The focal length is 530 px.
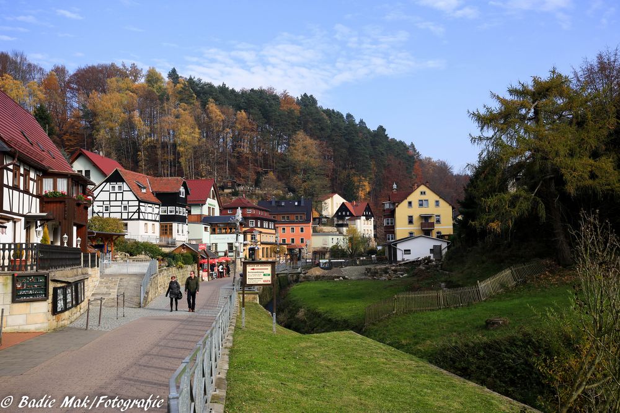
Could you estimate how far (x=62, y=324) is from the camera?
18391mm

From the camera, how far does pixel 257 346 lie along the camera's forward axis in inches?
634

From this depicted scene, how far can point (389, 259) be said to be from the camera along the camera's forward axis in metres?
71.4

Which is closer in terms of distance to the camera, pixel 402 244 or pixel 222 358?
pixel 222 358

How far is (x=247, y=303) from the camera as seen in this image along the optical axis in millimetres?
31844

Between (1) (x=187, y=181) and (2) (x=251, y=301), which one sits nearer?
(2) (x=251, y=301)

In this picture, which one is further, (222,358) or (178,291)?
(178,291)

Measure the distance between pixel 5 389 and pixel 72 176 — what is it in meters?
22.8

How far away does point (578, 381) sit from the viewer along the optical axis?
963 centimetres

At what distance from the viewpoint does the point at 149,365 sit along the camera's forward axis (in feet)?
37.3

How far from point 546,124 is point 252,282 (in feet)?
61.3

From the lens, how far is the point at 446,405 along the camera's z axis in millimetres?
13406

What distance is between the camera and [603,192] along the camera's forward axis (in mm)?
27422

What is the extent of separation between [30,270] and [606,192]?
2645 centimetres

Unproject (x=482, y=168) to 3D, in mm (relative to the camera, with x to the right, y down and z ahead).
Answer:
(10507, -2348, 32094)

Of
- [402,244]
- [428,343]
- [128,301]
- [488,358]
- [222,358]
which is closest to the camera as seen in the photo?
[222,358]

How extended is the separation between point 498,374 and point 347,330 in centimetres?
1118

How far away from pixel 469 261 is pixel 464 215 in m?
7.59

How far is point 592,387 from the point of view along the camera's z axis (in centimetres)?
988

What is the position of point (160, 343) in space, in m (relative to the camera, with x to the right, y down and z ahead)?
(-4.13, 3.78, 14.49)

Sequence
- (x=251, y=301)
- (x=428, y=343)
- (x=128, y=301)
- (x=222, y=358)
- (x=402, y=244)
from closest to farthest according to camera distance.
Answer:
(x=222, y=358) < (x=428, y=343) < (x=128, y=301) < (x=251, y=301) < (x=402, y=244)

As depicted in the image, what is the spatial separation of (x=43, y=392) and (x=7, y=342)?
22.8ft

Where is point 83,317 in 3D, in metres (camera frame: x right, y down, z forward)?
(-9.11, 4.46, 21.12)
